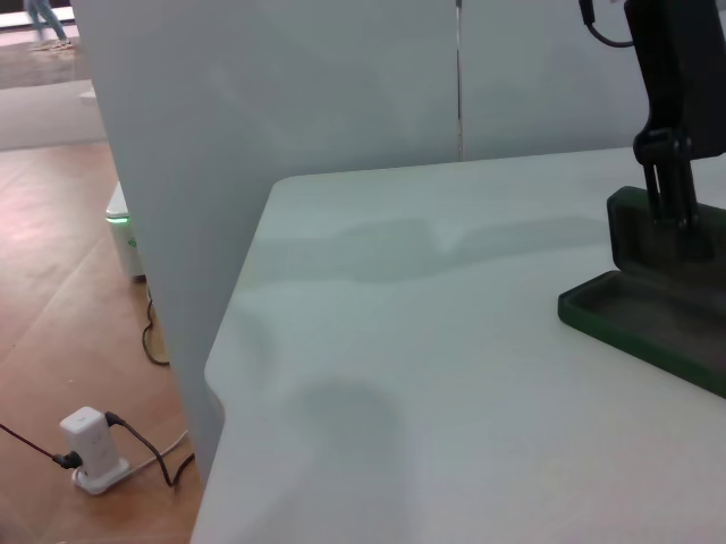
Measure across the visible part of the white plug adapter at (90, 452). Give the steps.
Actual size ~ 16.4 cm
Opposite edges: (72, 414), (108, 487)
Size in pixels = sqrt((108 - 72)**2 + (487 - 414)**2) = 81 px
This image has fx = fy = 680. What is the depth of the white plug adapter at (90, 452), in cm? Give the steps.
Depth = focal length * actual size / size in pixels = 680 * 16.4 / 81 = 137.7 cm
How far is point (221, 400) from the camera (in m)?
0.415
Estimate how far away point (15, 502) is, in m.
1.374
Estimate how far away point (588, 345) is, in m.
0.447
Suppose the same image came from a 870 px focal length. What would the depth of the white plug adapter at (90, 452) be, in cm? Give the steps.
Depth = focal length * actual size / size in pixels = 870 * 16.4 / 81 = 176.1 cm
